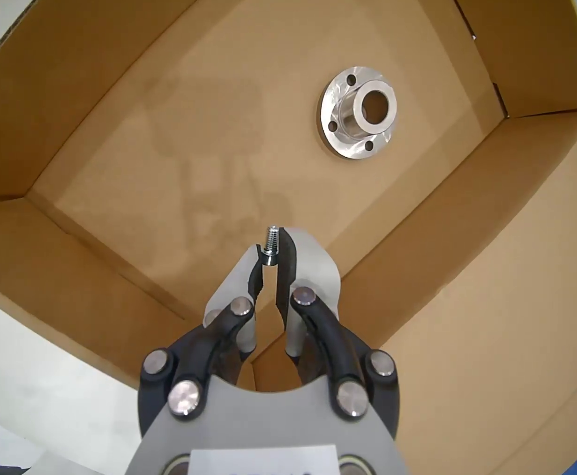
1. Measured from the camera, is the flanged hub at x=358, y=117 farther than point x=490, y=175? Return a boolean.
False
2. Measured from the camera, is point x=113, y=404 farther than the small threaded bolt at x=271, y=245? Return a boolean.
True
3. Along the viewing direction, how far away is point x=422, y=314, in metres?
Somewhere near 0.122 m.
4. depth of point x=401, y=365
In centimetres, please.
Depth: 12.5 cm.
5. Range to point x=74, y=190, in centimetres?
Maybe 12.8 cm.
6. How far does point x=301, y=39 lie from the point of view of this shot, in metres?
Estimated at 0.134 m.
